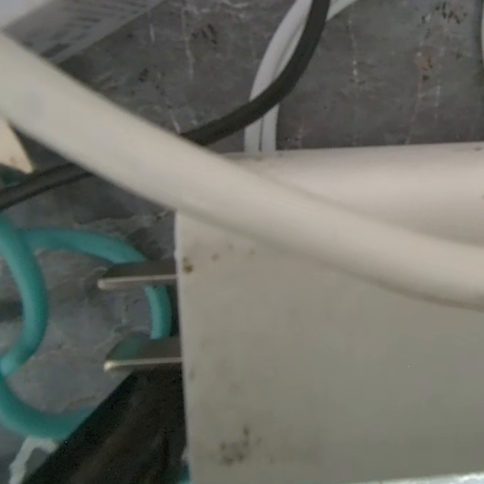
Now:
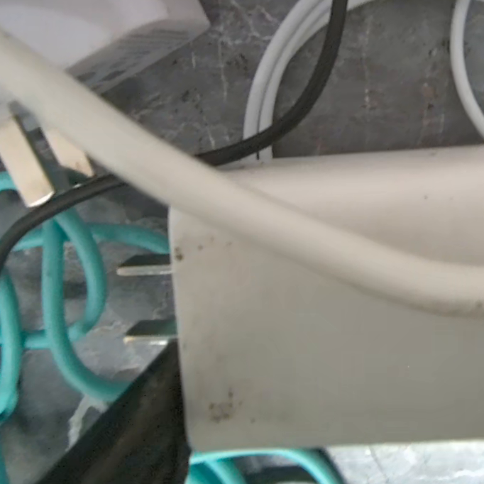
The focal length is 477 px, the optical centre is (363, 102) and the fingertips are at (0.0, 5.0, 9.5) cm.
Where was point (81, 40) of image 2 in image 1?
out of view
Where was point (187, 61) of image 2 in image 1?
[144, 34]
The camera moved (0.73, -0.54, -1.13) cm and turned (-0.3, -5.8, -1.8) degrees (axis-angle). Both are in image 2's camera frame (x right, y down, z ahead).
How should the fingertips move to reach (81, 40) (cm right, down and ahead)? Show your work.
In image 1: out of view, so can't triangulate
Depth ≈ 8.1 cm
Right of the camera = (x - centre x) · depth / focal length = (81 - 363) · 8.1 / 477 = -4.8 cm
Down from the camera = (y - centre y) · depth / focal length = (40 - 102) · 8.1 / 477 = -1.1 cm
Offset = (right, down, depth) - fingertips = (-4.8, -1.1, 8.1) - (0.0, 5.0, 9.5) = (-4.8, -6.1, -1.4) cm
Would the fingertips close on that exact spot? no
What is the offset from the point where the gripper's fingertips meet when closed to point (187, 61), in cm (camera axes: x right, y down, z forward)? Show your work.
In image 1: (144, 34)
Lens distortion: small
Without the rotation = (144, 34) rotated by (0.3, 5.8, 1.8) degrees = (202, 28)
Shift in y = 28 - 61 = -33 px
Pixels from centre = 28 - 102 = -74 px
Depth = (focal length · move down - pixels from centre · move ahead) / shift = (477 · (-0.54) - (-74) · (-1.13)) / (-33) = (-257.58 - 83.62) / (-33) = -341.2 / (-33) = 10.3 cm
Right of the camera = (x - centre x) · depth / focal length = (187 - 363) · 10.3 / 477 = -3.8 cm
Down from the camera = (y - centre y) · depth / focal length = (61 - 102) · 10.3 / 477 = -0.9 cm
Offset = (right, down, depth) - fingertips = (-3.8, -0.9, 10.3) - (0.0, 5.0, 9.5) = (-3.8, -5.9, 0.8) cm
Would the fingertips close on that exact spot? no
